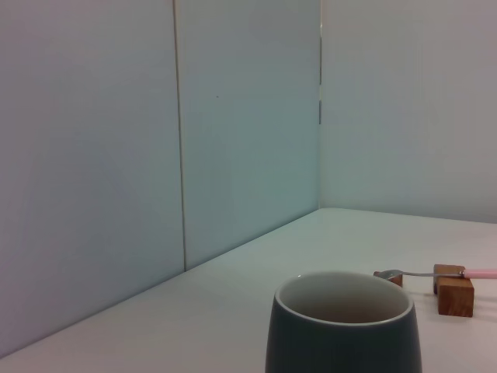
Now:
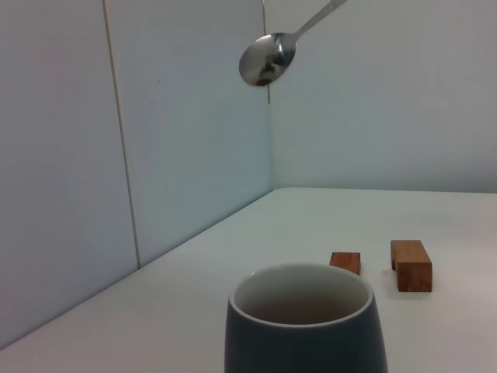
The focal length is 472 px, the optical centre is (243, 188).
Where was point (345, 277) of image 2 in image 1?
[387, 286]
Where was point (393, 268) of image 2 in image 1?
[434, 292]
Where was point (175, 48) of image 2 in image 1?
[235, 66]
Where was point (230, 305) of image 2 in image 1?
[275, 301]
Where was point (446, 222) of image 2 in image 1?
[492, 252]
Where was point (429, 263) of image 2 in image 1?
[472, 288]
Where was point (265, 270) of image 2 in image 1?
[310, 274]
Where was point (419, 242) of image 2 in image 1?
[463, 267]
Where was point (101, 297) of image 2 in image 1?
[150, 293]
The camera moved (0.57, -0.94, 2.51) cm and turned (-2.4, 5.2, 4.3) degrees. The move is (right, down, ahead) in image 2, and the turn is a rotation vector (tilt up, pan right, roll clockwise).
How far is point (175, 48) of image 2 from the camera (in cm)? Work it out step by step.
In image 1: (235, 66)
Lens distortion: small
Without the rotation = (235, 66) rotated by (2.4, -5.2, -4.3) degrees = (182, 46)
Shift in x = 182 − 175 = 7 px, too small to triangulate
Estimated depth ≈ 61.8 cm
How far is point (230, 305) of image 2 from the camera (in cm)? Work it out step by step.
In image 1: (275, 301)
Lens distortion: small
Without the rotation = (275, 301) rotated by (2.4, -5.2, -4.3) degrees = (240, 279)
Shift in y = 279 − 305 = -26 px
Pixels from centre = 279 − 188 = 91 px
Depth = (focal length × move down − pixels from centre × move ahead) ÷ shift = (472 × (-0.94) − 91 × 2.51) ÷ (-26) = (-443.68 − 228.41) ÷ (-26) = -672.09 ÷ (-26) = 25.8 cm
